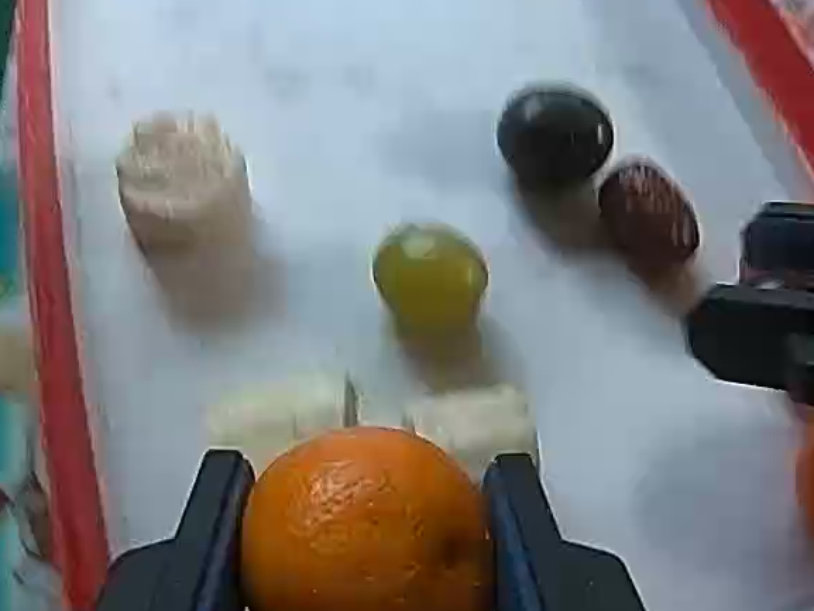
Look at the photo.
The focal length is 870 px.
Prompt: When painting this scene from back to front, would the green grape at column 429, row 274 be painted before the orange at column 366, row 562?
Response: Yes.

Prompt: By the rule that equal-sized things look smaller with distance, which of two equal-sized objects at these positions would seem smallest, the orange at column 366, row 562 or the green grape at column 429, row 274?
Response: The green grape.

